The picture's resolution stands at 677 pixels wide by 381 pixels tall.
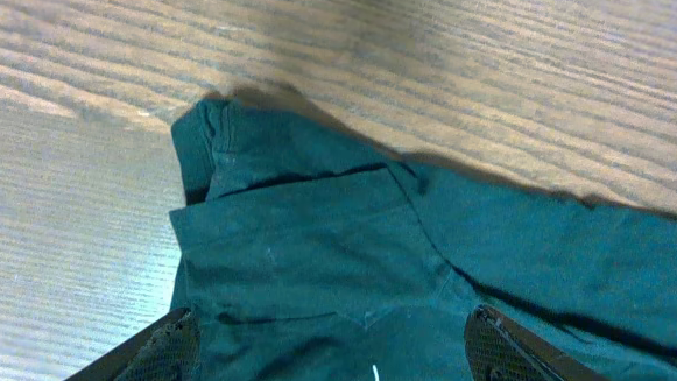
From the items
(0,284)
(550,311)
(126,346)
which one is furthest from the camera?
(550,311)

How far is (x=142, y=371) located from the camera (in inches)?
2.76

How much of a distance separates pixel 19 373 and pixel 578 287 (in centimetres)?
36.2

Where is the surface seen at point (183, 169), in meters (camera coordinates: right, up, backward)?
(-0.093, 0.013, -0.227)

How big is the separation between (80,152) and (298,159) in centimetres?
12.9

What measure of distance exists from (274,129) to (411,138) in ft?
0.286

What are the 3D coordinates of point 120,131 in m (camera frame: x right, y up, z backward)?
(-0.130, 0.035, -0.222)

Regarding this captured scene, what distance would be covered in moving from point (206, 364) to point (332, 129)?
0.163 metres

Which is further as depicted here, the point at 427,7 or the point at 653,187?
the point at 653,187

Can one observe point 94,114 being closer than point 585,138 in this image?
Yes

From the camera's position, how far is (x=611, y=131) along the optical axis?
260 mm

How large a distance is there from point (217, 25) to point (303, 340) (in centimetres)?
20.0

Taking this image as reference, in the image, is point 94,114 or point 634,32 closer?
point 94,114

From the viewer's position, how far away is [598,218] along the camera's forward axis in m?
0.260

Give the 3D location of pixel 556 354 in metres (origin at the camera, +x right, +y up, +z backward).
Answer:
(0.038, -0.029, -0.066)

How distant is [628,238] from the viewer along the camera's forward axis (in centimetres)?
26.4

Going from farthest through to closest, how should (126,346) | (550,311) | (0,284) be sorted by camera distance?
(550,311)
(0,284)
(126,346)

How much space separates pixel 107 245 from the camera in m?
0.225

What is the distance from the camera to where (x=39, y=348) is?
8.79 inches

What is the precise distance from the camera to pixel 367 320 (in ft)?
0.771

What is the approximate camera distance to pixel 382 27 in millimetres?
237

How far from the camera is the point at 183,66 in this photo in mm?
225

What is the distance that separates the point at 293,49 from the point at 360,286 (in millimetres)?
149
